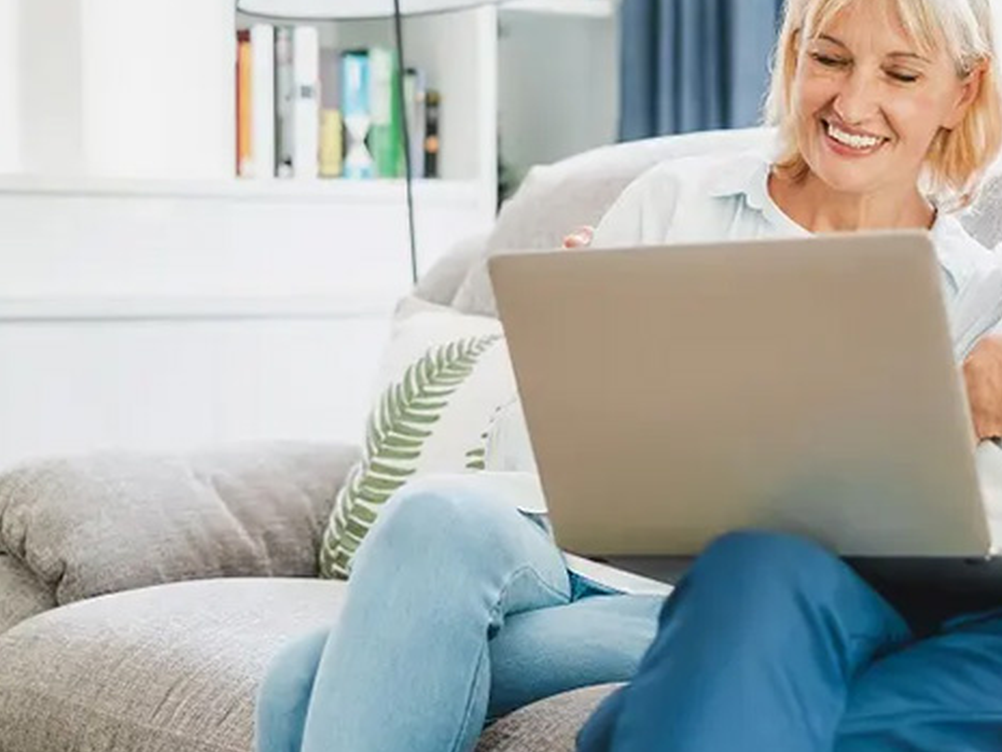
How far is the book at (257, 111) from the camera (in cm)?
375.8
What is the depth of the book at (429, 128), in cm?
398.0
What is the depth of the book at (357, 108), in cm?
385.0
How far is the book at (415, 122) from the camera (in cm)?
395.9
